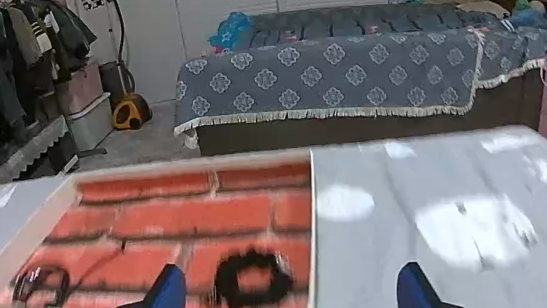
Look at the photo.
open gripper how much for the black scrunchie near (x=228, y=292)?
2.4 inches
Along the viewing direction, how far away is the black scrunchie near (x=228, y=292)?
11.2 inches
